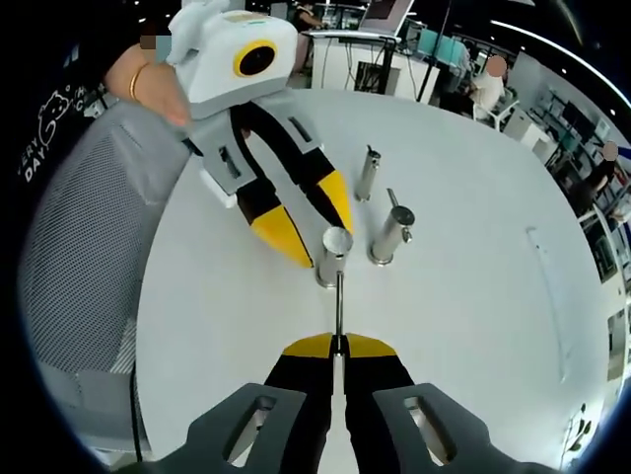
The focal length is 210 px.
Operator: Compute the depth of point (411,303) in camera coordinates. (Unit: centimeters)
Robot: Roughly 17.6 cm.
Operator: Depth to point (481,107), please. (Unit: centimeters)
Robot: 142.2 cm from the camera.
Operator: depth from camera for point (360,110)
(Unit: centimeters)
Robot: 37.1 cm, roughly.
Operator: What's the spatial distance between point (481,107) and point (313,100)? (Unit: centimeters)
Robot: They're about 225.3 cm apart.
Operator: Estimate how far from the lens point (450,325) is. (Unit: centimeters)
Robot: 16.6 cm or so.
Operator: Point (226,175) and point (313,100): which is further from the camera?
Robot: Point (313,100), it's more distant.
